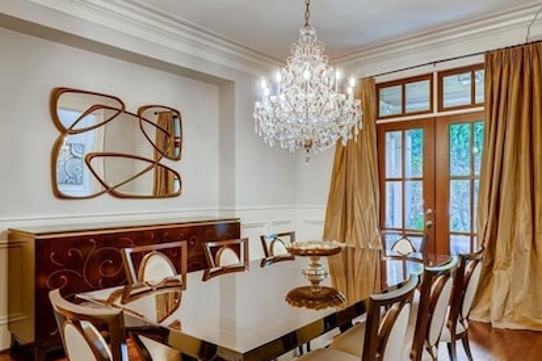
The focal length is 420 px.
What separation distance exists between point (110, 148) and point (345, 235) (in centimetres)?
272

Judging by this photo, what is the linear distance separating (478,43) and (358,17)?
1255mm

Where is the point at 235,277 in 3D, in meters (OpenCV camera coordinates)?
(-0.21, 0.58, 2.46)

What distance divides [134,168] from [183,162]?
608 millimetres

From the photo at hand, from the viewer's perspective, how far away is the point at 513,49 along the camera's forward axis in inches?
149

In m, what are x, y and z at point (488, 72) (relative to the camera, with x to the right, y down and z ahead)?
(2.09, -1.03, 3.92)

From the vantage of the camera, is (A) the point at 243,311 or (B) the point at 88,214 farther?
(B) the point at 88,214

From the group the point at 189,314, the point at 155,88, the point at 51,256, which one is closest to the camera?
the point at 189,314

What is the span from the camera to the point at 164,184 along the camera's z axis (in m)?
4.42

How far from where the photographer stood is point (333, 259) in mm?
2998

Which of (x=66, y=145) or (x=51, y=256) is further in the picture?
(x=66, y=145)

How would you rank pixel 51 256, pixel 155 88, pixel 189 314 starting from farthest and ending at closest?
pixel 155 88 → pixel 51 256 → pixel 189 314

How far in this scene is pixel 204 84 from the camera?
490cm

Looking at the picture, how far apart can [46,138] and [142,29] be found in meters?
1.29

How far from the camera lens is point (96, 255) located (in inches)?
126

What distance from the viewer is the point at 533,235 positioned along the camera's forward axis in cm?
359

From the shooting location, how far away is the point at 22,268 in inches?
123

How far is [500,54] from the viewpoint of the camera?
12.7ft

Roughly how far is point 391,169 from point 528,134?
1.49m

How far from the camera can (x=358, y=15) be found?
3894mm

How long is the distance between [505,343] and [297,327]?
2.58 metres

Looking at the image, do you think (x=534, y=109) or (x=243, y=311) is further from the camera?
(x=534, y=109)

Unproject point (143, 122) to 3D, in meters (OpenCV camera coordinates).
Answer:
(-1.26, -0.57, 4.25)
